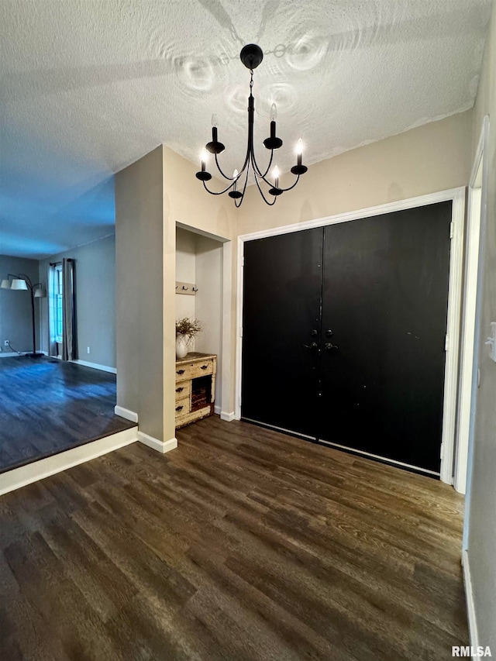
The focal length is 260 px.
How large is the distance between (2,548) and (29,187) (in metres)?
3.57

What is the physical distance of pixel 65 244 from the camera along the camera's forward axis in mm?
5582

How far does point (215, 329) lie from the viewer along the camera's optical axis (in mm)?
3391

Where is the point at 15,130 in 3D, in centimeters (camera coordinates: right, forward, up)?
(-186, 211, 161)

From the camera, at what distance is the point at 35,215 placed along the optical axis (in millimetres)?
4016

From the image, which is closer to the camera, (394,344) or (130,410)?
(394,344)

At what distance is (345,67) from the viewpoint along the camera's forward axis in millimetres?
1583

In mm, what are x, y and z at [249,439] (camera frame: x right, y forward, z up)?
(20, 2689, -1120)

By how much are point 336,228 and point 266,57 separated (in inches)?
52.6

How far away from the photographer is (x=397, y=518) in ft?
5.44

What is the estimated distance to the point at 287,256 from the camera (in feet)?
9.02

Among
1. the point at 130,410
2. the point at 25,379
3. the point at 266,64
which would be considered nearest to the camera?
the point at 266,64

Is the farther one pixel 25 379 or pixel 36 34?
pixel 25 379

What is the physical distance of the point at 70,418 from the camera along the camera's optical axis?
109 inches

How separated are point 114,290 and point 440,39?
16.6 feet

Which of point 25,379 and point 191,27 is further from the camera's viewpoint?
point 25,379

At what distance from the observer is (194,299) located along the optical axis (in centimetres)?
359

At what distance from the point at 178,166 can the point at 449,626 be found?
342cm

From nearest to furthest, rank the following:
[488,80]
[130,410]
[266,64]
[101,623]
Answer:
[101,623] → [488,80] → [266,64] → [130,410]

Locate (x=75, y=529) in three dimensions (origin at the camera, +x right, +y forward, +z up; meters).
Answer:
(-1.01, 1.54, -1.17)

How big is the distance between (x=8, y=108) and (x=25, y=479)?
106 inches

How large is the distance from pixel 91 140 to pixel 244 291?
6.36ft

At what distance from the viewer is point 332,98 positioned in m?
1.81
